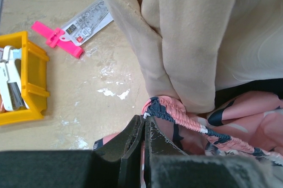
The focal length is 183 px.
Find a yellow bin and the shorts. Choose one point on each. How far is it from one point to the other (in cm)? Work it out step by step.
Yellow bin: at (36, 69), depth ≈ 39.5 cm
Shorts: at (265, 116), depth ≈ 22.8 cm
Difference in the image plane ≈ 40.6 cm
Depth difference = 39.5 - 22.8 = 16.7 cm
Straight-line distance = √(difference in the image plane² + depth difference²) = √(40.6² + 16.7²) = 43.9 cm
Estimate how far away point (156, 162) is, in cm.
3.2
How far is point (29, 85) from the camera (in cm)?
34.9
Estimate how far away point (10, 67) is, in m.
0.342
